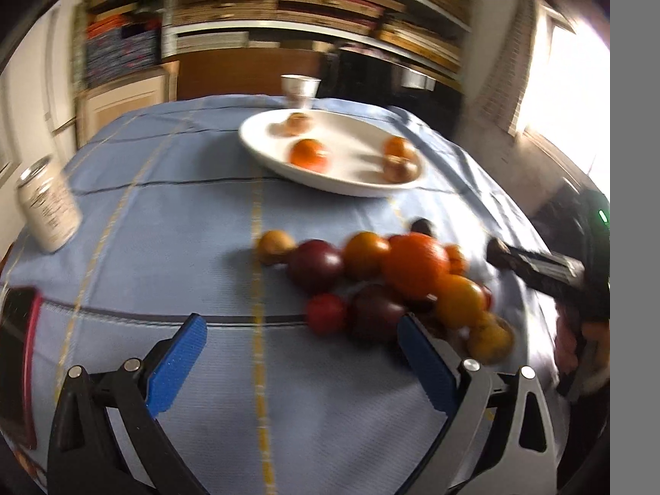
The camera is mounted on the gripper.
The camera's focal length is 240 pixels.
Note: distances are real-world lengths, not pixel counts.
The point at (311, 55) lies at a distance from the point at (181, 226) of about fifty-one inches.
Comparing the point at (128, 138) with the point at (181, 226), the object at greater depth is the point at (128, 138).
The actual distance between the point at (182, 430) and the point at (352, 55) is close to fifty-seven inches.
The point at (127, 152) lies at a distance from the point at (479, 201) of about twenty-three inches.
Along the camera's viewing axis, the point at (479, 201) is twelve inches out.
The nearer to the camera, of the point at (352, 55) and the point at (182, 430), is the point at (182, 430).
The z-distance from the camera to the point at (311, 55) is thirty-seven inches.
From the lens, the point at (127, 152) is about eleven inches away.
